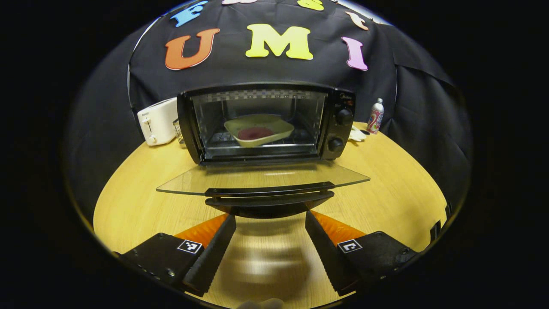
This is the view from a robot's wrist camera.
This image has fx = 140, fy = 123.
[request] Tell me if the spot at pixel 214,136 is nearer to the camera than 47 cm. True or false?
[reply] true
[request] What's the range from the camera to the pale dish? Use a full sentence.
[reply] Measured from the camera, the pale dish is 29.4 cm away.
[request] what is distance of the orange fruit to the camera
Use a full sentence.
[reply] I'd need a view that shows the orange fruit, and this one doesn't.
